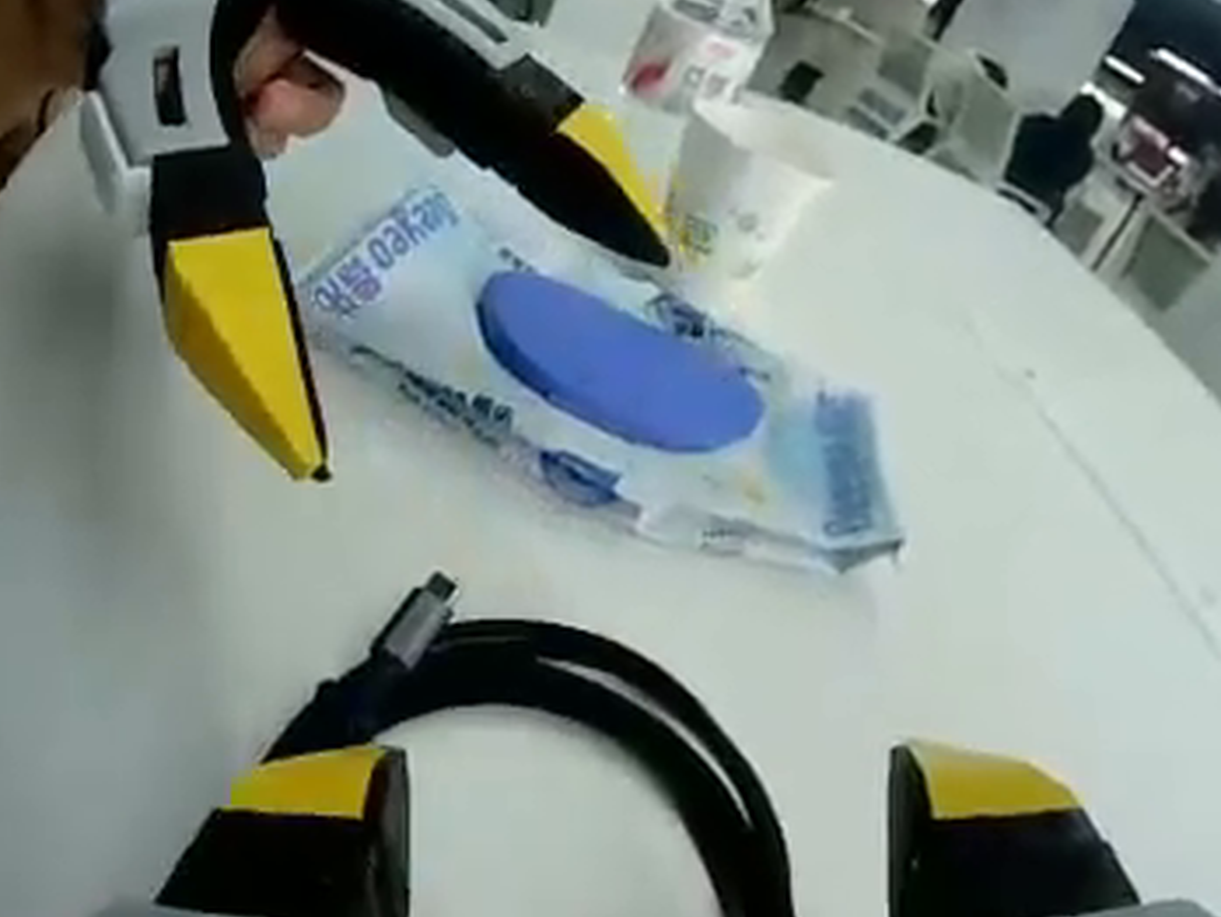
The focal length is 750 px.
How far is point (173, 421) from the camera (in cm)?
18.3
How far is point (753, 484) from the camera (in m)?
0.241
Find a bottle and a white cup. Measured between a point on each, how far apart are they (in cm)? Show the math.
Bottle: pixel (711, 26), depth ≈ 32.1 cm
White cup: pixel (750, 166), depth ≈ 28.7 cm
Offset in the image plane ≈ 8.8 cm
Depth offset = 32.1 - 28.7 = 3.4 cm
Total distance = √(offset in the image plane² + depth offset²) = √(8.8² + 3.4²) = 9.4 cm
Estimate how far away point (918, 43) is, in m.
3.142
